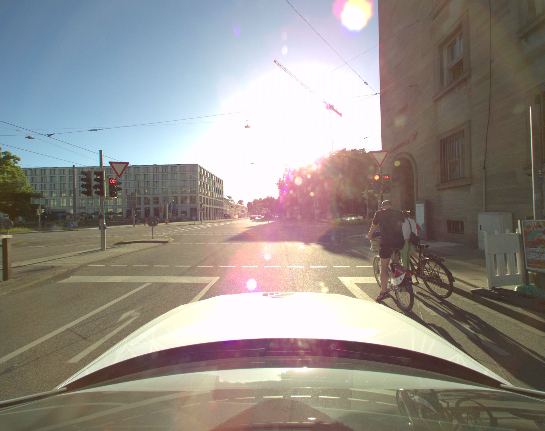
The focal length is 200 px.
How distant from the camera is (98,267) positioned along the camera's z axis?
6.28 m

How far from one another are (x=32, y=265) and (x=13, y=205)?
51.9m

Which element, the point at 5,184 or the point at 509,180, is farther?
the point at 5,184

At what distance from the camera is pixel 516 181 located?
6380mm

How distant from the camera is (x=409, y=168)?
538 inches

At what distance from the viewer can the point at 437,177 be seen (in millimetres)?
9411

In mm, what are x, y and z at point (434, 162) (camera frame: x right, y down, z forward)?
(7504, -2403, 9666)

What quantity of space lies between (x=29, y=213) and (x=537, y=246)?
60264 millimetres

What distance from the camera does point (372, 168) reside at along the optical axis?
42067 millimetres

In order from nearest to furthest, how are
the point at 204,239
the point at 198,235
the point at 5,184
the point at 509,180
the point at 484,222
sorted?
the point at 509,180, the point at 484,222, the point at 204,239, the point at 198,235, the point at 5,184

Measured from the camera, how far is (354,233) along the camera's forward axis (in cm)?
1636

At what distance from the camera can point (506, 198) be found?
6634mm

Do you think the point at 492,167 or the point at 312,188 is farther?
the point at 312,188

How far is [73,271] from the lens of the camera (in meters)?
5.82

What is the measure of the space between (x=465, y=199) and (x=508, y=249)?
5637 millimetres

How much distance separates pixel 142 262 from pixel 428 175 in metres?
12.9

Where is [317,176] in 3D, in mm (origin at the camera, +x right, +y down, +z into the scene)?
(8780, -8021, 43723)

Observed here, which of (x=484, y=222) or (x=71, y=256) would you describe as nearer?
(x=484, y=222)

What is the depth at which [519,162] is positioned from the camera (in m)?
6.25

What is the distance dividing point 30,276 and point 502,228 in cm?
1037

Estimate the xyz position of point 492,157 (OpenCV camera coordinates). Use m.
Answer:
(7.50, -1.95, 7.06)

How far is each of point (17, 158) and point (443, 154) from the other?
6991 cm

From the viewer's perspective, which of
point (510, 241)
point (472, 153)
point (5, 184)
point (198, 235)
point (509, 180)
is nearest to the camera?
point (510, 241)
